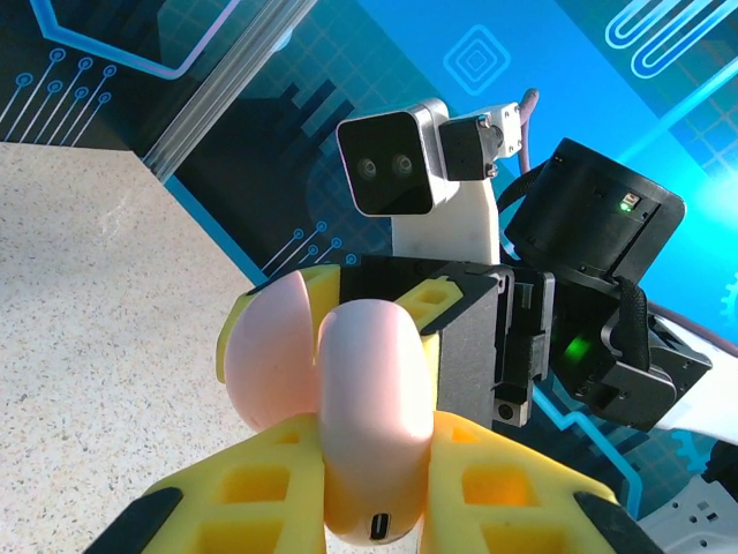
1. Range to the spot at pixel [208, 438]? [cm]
Roughly 44.8 centimeters
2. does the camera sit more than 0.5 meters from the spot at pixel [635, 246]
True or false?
False
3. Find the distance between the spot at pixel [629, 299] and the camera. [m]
Roughly 0.229 meters
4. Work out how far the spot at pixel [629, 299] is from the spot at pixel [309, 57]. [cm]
Roughly 62.4 centimeters
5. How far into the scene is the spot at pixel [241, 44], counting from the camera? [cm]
Roughly 68.3 centimeters
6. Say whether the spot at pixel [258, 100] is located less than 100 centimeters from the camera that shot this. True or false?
True
